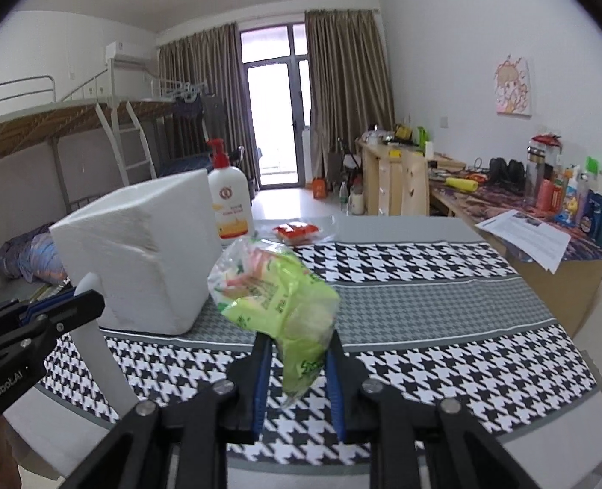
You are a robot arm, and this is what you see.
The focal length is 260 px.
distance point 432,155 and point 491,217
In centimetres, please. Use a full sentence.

The actual distance between point 432,155 and point 491,217 is close to 120 centimetres.

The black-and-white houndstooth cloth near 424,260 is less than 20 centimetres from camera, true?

No

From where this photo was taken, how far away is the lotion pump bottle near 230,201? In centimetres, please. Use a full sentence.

The depth of the lotion pump bottle near 230,201 is 46 centimetres.

